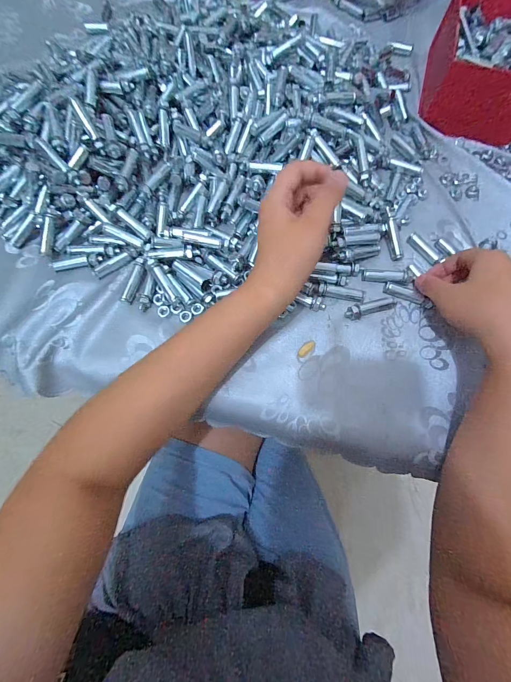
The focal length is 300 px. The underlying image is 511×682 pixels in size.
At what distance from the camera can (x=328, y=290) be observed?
318 millimetres

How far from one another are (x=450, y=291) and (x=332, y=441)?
0.173m

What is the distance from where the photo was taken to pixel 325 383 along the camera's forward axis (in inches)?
11.42

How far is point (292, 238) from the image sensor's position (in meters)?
0.232

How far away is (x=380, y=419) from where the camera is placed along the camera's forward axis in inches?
11.12

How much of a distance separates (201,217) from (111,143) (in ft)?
0.432

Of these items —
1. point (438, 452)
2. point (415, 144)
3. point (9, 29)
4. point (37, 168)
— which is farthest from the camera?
point (9, 29)

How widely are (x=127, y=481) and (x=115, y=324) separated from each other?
0.498 feet

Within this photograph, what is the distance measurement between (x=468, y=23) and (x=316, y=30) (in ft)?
0.673

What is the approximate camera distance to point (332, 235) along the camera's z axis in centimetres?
32.3

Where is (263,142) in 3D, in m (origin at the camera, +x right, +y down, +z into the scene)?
(0.009, -0.233, 0.354)

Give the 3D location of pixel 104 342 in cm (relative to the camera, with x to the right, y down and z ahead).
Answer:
(-15.2, 0.1, 30.3)

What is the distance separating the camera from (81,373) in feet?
0.989

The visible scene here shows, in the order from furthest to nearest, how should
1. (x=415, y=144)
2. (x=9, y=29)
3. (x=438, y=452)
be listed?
(x=9, y=29) → (x=415, y=144) → (x=438, y=452)

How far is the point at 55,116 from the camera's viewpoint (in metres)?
0.321

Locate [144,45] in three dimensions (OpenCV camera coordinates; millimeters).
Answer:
(-147, -391, 398)

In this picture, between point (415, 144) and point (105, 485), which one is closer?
point (105, 485)

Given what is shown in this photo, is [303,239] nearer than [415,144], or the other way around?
[303,239]

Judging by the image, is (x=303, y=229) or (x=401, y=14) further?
(x=401, y=14)

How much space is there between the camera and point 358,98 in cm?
37.3

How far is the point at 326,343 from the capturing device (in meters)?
0.306

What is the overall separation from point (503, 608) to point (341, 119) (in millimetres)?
475

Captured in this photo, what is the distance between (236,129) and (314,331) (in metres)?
0.255
